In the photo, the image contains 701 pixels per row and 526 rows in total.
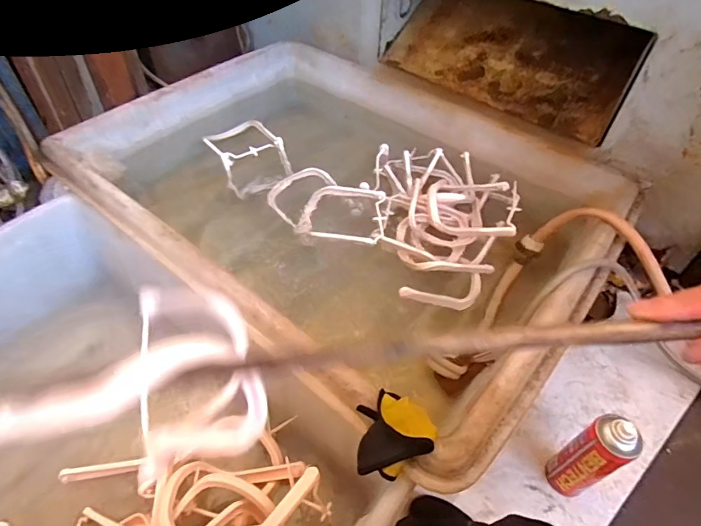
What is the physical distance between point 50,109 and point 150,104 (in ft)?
0.805

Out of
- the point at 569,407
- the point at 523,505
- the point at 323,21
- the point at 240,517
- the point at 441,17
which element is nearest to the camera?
the point at 240,517

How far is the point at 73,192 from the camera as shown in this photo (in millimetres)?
883

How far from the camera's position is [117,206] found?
829 millimetres

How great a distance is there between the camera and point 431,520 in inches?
27.38

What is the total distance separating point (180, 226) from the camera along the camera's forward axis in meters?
1.040

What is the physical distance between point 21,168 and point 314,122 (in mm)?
827

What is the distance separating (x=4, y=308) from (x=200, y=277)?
48.6 centimetres

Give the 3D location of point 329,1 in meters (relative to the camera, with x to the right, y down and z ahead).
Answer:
(-0.065, -0.792, 1.318)

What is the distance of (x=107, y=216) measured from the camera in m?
0.848

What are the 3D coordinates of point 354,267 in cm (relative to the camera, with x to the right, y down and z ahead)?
(0.8, 0.8, 89.0)

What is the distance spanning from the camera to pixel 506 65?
44.92 inches

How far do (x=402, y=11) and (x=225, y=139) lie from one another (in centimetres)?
61.6

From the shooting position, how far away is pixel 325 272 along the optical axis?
2.856ft

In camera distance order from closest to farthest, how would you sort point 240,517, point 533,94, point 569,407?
point 240,517 < point 569,407 < point 533,94

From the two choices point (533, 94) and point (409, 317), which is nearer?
point (409, 317)

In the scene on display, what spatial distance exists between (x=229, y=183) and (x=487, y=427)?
827mm

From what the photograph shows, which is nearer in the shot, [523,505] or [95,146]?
[523,505]

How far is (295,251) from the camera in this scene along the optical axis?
900 mm

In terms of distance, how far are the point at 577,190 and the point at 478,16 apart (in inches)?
22.64

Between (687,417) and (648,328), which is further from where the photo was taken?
(687,417)

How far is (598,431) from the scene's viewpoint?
0.626 metres

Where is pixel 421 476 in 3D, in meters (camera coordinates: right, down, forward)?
(0.091, 0.272, 0.553)
